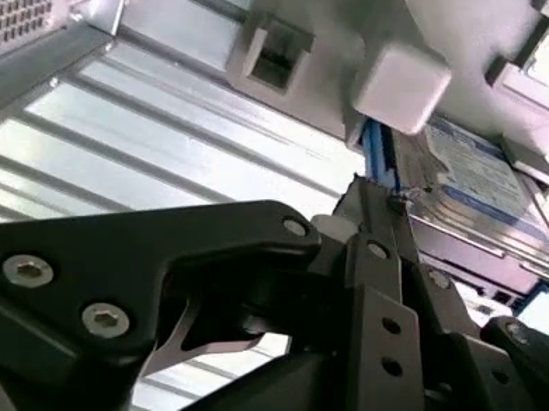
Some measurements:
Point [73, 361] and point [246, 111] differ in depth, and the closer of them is point [73, 361].
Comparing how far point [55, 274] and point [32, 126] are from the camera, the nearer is point [55, 274].
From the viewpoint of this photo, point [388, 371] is 8.3 centimetres away.
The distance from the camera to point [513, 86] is 31.8 centimetres.
